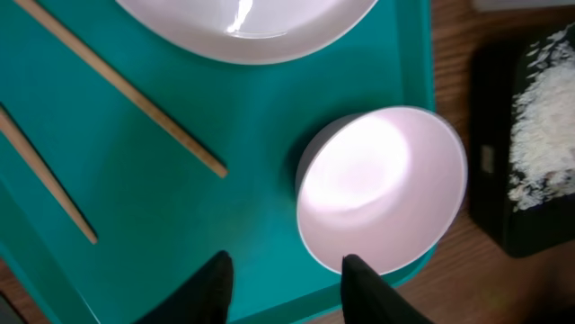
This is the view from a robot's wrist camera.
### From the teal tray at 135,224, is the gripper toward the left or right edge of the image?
Right

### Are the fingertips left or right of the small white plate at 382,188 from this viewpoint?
Left

